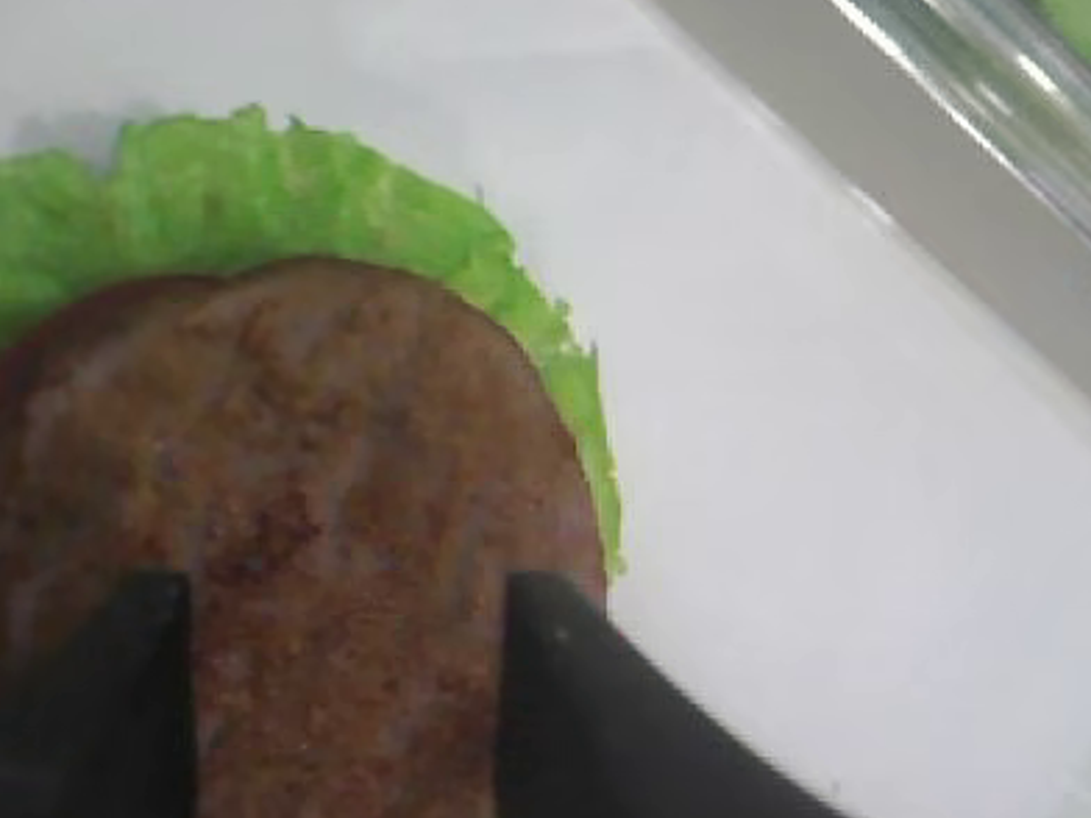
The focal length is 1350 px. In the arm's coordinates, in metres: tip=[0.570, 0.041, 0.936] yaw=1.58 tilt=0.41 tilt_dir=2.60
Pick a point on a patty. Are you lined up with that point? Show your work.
Patty: pixel (324, 438)
Where the gripper would land: (295, 612)
Error right in the image ≈ 0.003 m
Error up in the image ≈ 0.019 m
Image right, in the arm's axes = (cos(yaw), sin(yaw)) = (cos(1.58), sin(1.58)) = (-0.009, 1.000)
Image up, in the arm's axes = (-sin(yaw), cos(yaw)) = (-1.000, -0.009)
Move = error right × image right + error up × image up = 0.003 × (-0.009, 1.000) + 0.019 × (-1.000, -0.009) = (-0.019, 0.003) m
New position = tip + move = (0.570, 0.041) + (-0.019, 0.003) = (0.551, 0.044) m
Distance to move = √((-0.019)² + 0.003²) = 0.019 m
Lined up (within 0.02 m)? 0.019 < 0.02, so yes
